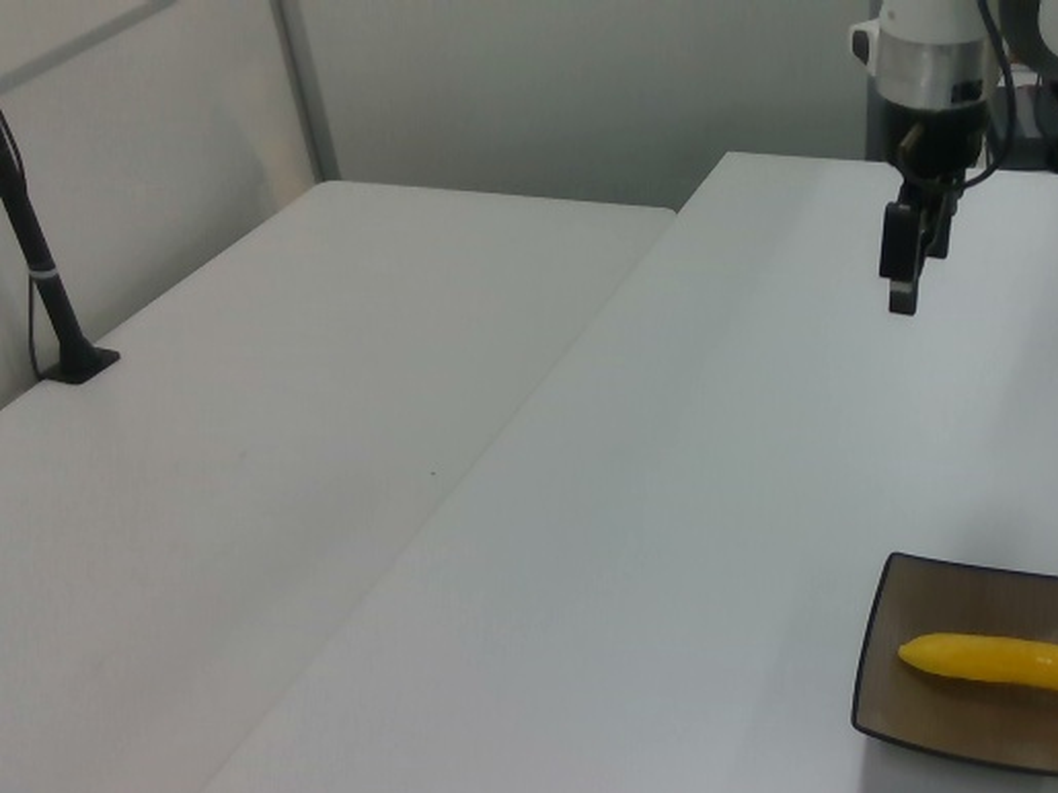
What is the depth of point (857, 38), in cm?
96.7
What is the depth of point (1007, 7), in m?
0.79
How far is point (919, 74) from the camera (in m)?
0.89
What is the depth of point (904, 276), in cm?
96.6
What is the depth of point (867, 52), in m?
0.95
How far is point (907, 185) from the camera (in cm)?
95.7
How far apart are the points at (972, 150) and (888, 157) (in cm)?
6.3
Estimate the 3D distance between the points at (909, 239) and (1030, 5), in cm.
21.2
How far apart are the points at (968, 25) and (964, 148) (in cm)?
9.7
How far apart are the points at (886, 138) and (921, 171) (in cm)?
3.8
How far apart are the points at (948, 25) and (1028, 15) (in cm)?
10.1
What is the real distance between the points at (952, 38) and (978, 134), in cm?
9.3
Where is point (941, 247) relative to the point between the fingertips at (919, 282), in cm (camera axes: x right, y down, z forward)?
2.4, -3.3, 2.0
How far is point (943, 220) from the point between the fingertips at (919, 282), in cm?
5.7
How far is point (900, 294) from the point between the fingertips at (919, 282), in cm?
6.0
